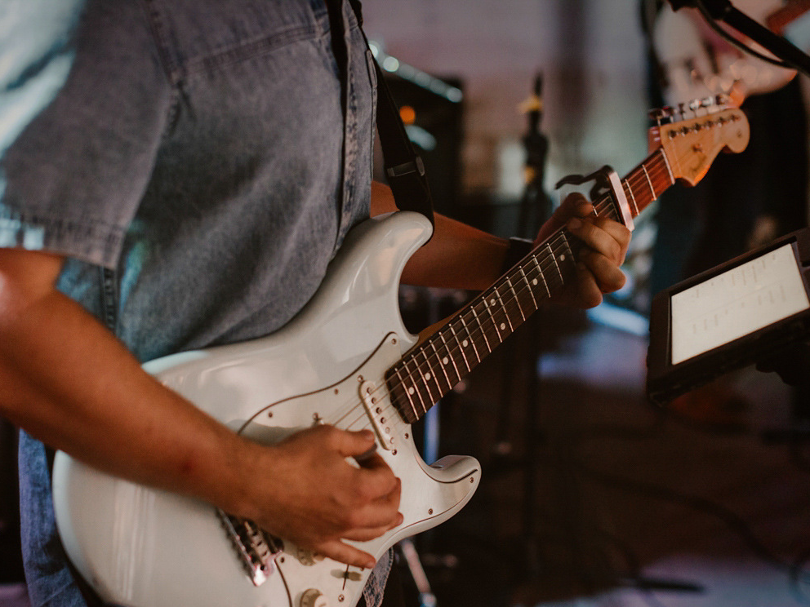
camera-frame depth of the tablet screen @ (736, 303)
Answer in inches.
31.0 in
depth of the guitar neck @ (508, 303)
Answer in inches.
36.1 in
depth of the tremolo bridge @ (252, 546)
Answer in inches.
27.0 in
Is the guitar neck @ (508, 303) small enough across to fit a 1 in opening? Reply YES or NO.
NO
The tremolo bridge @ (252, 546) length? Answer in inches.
3.0 in
